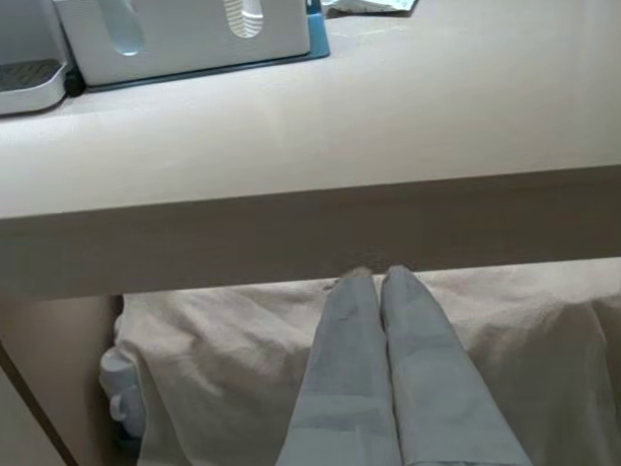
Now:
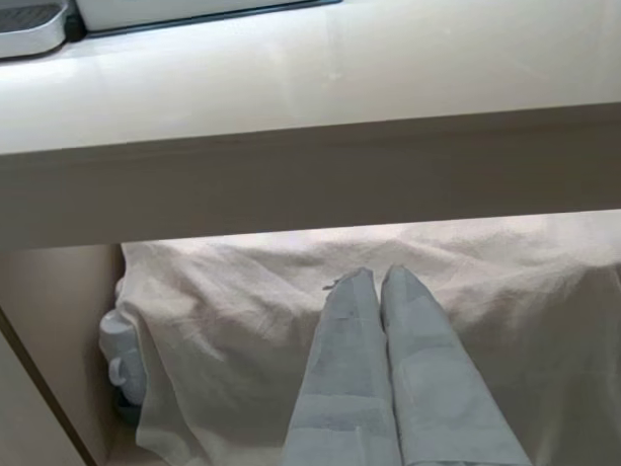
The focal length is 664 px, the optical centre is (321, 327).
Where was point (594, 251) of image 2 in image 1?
[571, 288]
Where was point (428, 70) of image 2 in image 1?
[410, 132]
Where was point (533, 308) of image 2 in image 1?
[515, 343]
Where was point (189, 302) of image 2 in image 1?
[187, 339]
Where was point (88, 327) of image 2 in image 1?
[89, 367]
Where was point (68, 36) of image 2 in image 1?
[68, 92]
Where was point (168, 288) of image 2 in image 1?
[166, 325]
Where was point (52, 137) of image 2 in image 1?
[57, 200]
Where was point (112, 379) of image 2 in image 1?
[114, 415]
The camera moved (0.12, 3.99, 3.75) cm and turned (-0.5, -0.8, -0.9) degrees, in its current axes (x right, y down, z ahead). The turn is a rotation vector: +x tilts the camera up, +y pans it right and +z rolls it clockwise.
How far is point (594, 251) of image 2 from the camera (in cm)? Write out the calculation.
Match in image 1: (571, 288)
Lens distortion: small
Corrected for the turn = (571, 288) rotated by (0.5, 0.8, 0.9) degrees = (582, 286)
Disparity in y = 286 - 251 = 35 px
Pixels from centre = 286 - 327 = -41 px
Depth = (focal length × move down - pixels from centre × move ahead) / disparity = (664 × 3.99 - (-41) × 3.75) / 35 = (2649.36 - (-153.75)) / 35 = 2803.11 / 35 = 80.1 cm
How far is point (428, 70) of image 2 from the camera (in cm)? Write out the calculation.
Match in image 1: (410, 132)
Lens distortion: small
Corrected for the turn = (410, 132) rotated by (0.5, 0.8, 0.9) degrees = (423, 127)
Disparity in y = 127 - 70 = 57 px
Pixels from centre = 127 - 327 = -200 px
Depth = (focal length × move down - pixels from centre × move ahead) / disparity = (664 × 3.99 - (-200) × 3.75) / 57 = (2649.36 - (-750)) / 57 = 3399.36 / 57 = 59.6 cm
